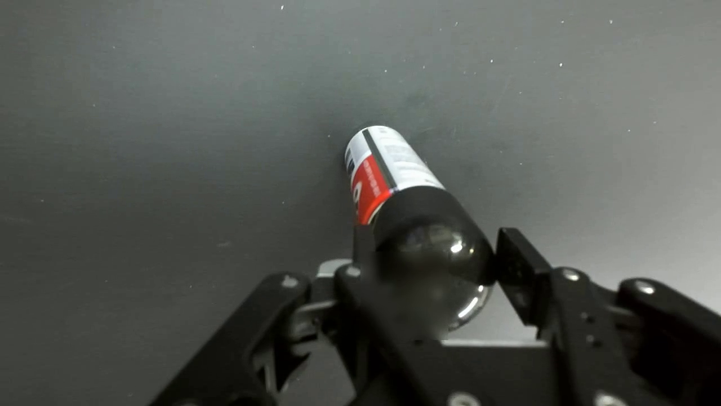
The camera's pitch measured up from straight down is 24 deg.
